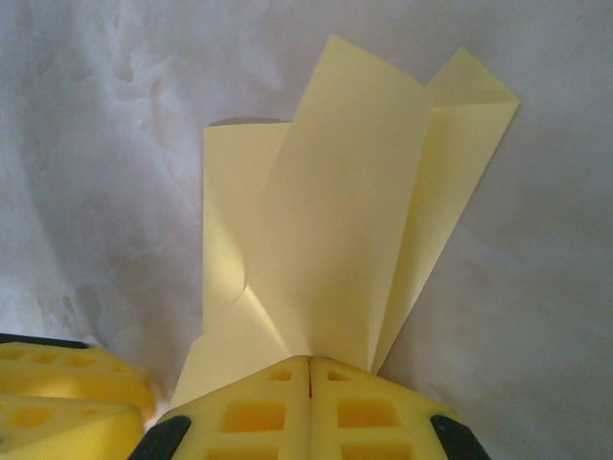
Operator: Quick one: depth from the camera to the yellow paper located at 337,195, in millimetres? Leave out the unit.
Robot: 85
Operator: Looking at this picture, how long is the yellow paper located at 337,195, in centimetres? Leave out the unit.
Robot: 6.7
